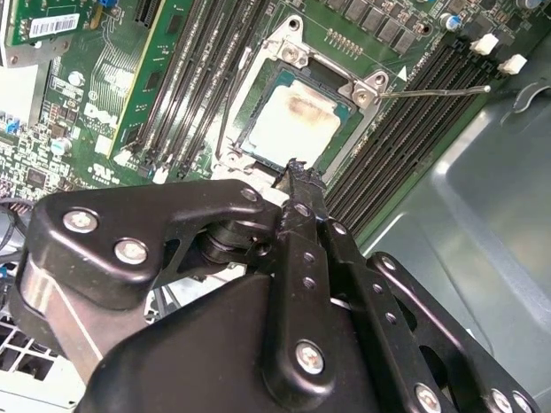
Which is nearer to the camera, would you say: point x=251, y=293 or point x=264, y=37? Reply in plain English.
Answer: That would be point x=251, y=293.
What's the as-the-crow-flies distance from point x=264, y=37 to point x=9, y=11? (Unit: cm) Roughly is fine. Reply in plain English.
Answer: Close to 11 cm.
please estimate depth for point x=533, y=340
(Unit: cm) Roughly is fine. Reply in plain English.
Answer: Maybe 13 cm.
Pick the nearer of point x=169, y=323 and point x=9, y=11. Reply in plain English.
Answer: That would be point x=169, y=323.
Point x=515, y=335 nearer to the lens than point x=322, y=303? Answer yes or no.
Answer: no
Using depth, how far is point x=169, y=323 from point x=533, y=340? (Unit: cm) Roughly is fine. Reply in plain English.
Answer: Approximately 14 cm.
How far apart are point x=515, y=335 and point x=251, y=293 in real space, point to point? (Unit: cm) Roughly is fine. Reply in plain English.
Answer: roughly 12 cm
